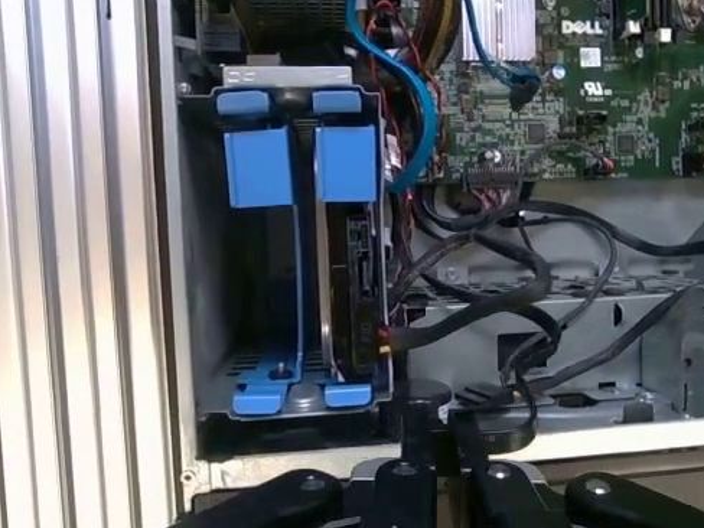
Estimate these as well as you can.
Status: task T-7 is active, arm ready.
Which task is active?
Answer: T-7
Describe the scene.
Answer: An open computer case shows a metal drive bay with blue plastic parts beside a green circuit board and a tangle of black cables. A ridged, light-coloured surface runs down the left side, and black gripper parts are visible at the bottom.
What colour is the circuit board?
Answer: Green
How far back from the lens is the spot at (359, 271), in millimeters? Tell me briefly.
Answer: About 209 millimetres from the camera.
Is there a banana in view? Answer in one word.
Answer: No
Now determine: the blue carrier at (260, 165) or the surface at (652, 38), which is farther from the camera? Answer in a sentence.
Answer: The surface at (652, 38) is the more distant one.
